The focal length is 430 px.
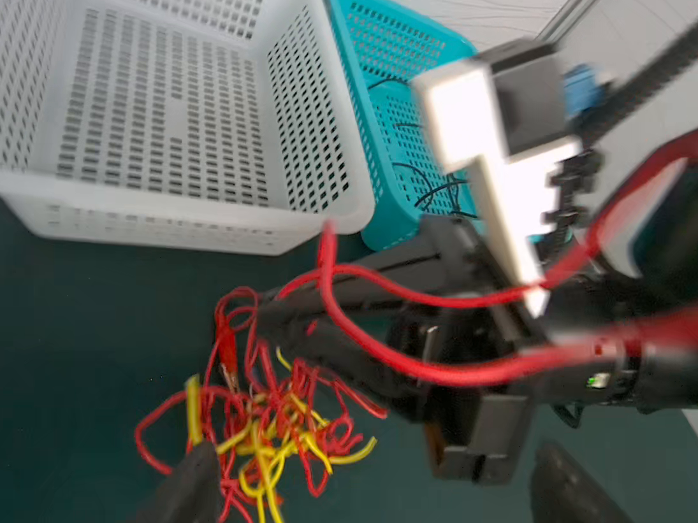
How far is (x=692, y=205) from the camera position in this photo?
0.486 feet

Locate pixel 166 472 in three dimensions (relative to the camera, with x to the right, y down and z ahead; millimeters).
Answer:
(-112, 121, 285)

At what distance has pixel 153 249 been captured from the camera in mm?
349

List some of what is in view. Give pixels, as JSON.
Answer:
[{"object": "red cable", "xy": [430, 374]}]

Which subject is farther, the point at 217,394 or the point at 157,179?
the point at 157,179

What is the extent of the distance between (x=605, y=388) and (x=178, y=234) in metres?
0.275

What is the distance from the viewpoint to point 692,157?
149 mm

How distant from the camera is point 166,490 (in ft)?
0.268

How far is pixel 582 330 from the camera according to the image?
0.164 metres

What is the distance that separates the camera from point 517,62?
12.4 centimetres

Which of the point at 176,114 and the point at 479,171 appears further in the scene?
the point at 176,114

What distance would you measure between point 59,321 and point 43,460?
78 mm

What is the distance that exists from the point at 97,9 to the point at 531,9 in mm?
637

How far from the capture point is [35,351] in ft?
0.929

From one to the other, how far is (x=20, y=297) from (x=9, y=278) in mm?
15

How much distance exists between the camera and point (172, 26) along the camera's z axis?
46.8 centimetres

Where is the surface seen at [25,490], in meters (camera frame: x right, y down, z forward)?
(-0.174, 0.115, 0.253)

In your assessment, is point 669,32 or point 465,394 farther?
point 669,32
